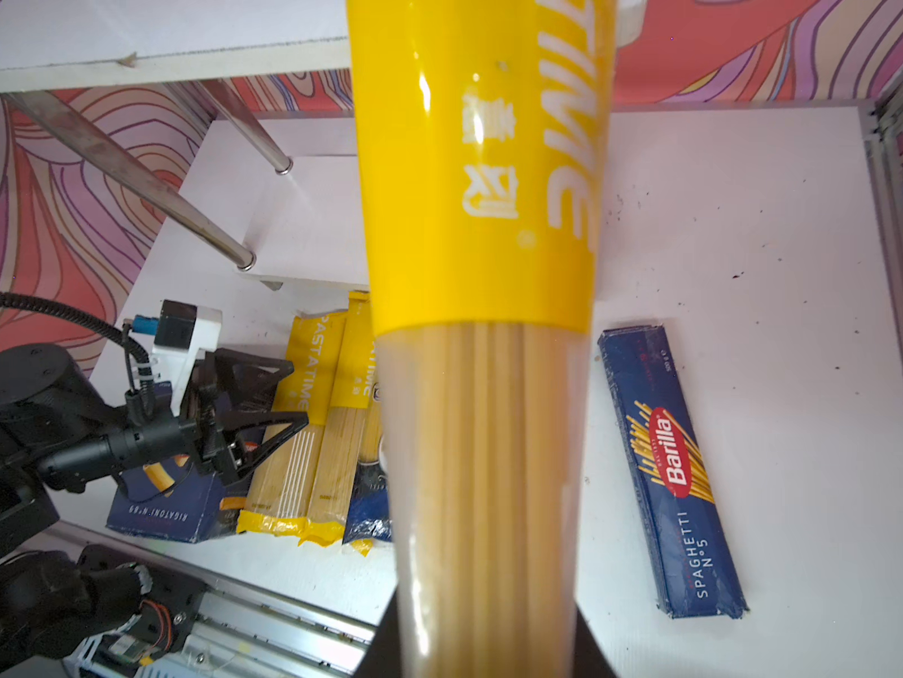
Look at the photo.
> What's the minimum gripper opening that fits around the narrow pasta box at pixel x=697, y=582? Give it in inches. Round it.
I'd put it at 3 inches.
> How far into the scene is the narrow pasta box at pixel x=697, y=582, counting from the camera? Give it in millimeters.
Estimated at 351 millimeters.
